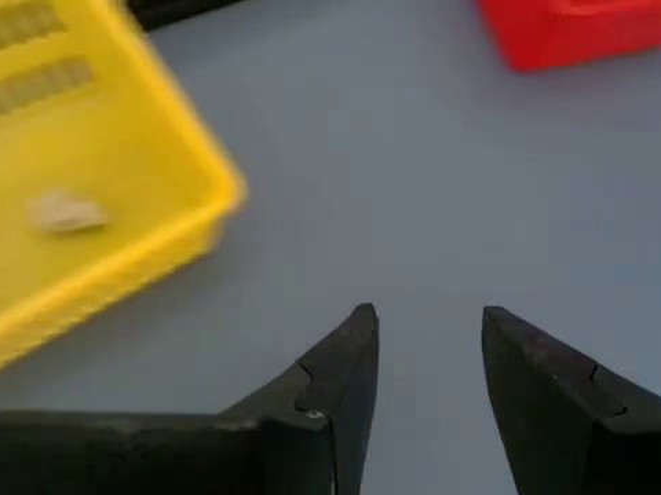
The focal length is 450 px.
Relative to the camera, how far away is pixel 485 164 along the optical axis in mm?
222

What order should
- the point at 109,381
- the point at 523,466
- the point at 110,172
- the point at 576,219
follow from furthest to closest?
the point at 576,219 → the point at 110,172 → the point at 109,381 → the point at 523,466

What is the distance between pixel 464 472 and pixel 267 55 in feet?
0.699

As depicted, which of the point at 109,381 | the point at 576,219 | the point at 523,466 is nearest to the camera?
the point at 523,466

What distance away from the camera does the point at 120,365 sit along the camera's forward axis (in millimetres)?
176

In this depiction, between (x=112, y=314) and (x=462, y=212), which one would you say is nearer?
(x=112, y=314)

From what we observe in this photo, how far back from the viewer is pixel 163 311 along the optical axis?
0.184 m

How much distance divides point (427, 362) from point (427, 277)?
0.124ft

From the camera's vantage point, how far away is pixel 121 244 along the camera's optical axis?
0.620 feet

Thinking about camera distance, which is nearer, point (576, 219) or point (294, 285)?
point (294, 285)

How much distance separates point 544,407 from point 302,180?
0.520ft

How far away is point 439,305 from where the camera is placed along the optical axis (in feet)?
0.642

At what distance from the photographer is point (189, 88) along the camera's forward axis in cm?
21.7

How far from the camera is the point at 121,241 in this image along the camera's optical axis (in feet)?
0.620

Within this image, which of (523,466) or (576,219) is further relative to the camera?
(576,219)

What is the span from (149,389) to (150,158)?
95mm

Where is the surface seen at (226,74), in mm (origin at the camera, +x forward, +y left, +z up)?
(221, 50, 83)

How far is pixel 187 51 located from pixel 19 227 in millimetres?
108

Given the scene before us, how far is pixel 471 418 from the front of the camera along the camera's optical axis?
0.596 feet

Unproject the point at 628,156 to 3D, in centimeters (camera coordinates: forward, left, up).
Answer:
(23.4, -16.7, 5.2)

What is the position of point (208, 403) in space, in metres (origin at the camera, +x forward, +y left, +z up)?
(0.175, 0.046, -0.060)

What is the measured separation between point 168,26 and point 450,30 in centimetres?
14.9

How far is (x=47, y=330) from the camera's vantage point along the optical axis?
164 millimetres
